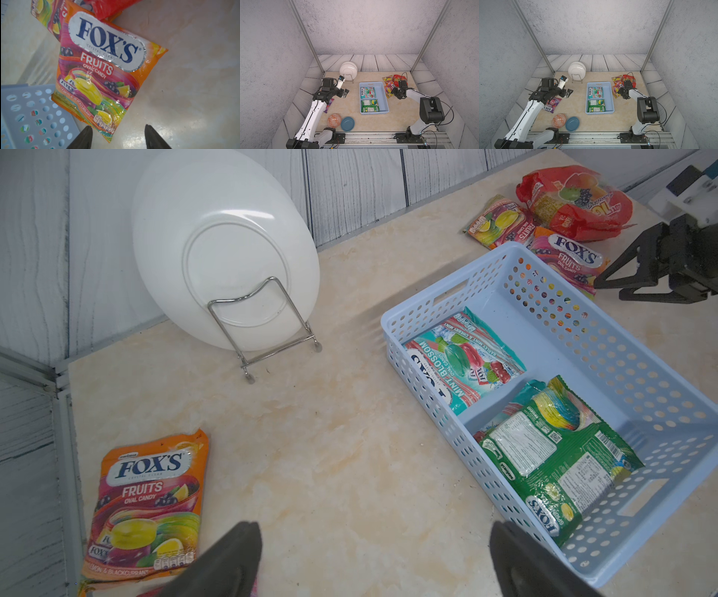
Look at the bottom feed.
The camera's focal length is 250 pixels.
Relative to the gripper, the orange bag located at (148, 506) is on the left.
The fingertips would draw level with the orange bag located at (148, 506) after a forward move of 143 mm.
